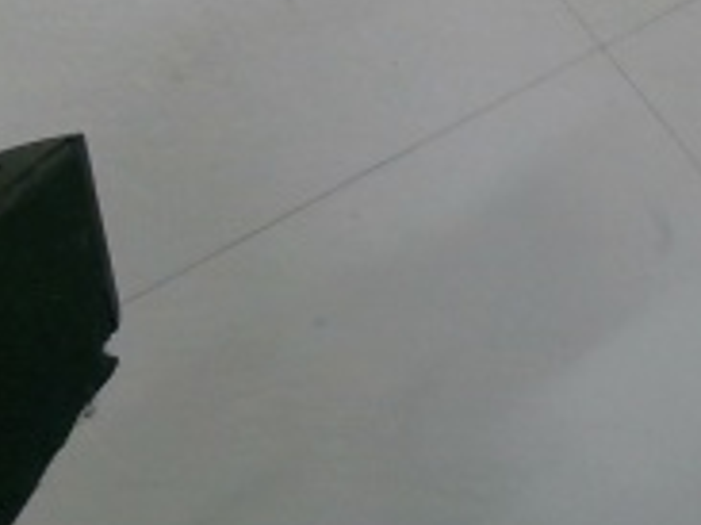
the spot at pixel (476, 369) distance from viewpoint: 17.2 centimetres
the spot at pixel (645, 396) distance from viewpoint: 17.1 centimetres
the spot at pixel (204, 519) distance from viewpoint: 16.1 centimetres
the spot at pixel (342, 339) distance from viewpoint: 17.4 centimetres
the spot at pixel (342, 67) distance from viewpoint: 19.8 centimetres
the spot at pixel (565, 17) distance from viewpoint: 20.5 centimetres
